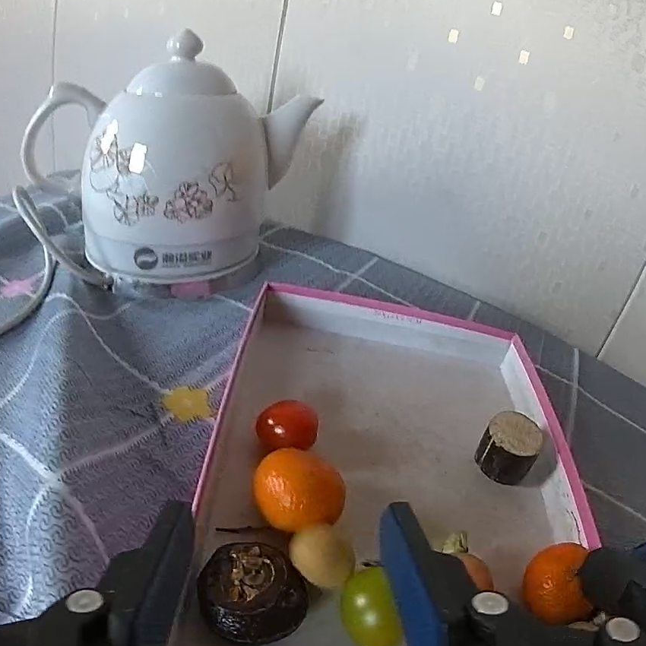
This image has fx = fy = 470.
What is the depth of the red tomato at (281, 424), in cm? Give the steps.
True span ≈ 3.1 cm
Edge pixels: (255, 425), (318, 424)
Span in pixels = √((318 - 255)² + (425 - 424)²) = 63 px
Distance = focal length × true span / span in pixels = 470 × 3.1 / 63 = 23.1 cm
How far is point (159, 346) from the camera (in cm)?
29.9
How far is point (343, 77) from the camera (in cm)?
36.9
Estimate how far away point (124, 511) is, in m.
0.196
